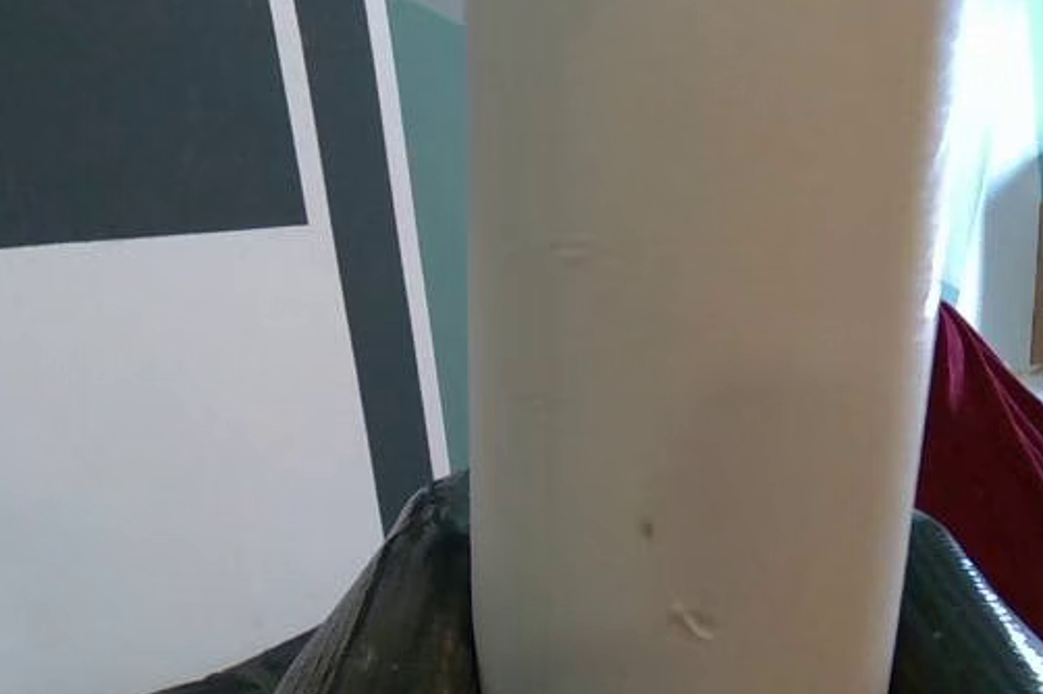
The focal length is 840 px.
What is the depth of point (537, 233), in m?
0.06
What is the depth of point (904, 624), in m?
0.06
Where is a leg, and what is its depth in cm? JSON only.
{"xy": [692, 476], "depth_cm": 5.5}
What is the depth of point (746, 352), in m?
0.05
